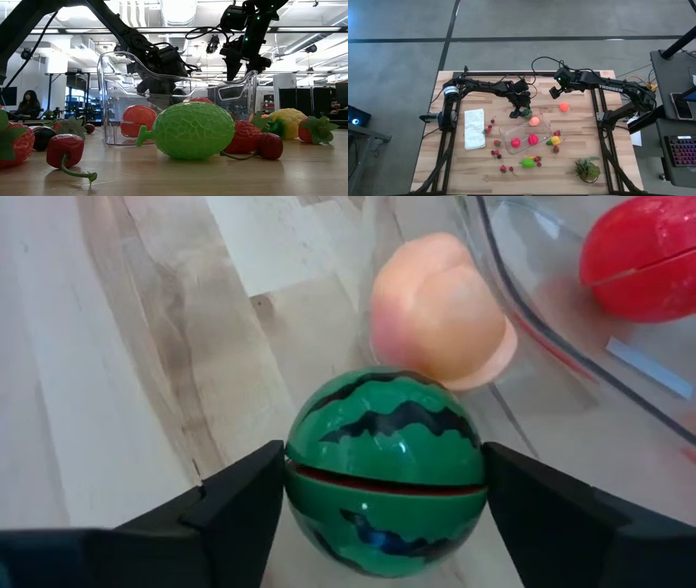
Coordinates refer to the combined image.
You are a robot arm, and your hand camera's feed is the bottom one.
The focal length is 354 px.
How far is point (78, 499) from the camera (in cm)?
12.6
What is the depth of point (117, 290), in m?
0.156
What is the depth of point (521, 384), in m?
0.163
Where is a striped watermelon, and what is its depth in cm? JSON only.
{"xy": [385, 472], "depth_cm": 8.7}
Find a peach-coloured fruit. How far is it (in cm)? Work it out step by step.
Location: (439, 311)
Edges: (392, 254), (472, 387)
Size in pixels = sqrt((472 - 392)**2 + (387 - 254)**2) = 155 px
Actual size ~ 5.7 cm
Distance = focal length * actual size / size in pixels = 354 * 5.7 / 155 = 13.0 cm
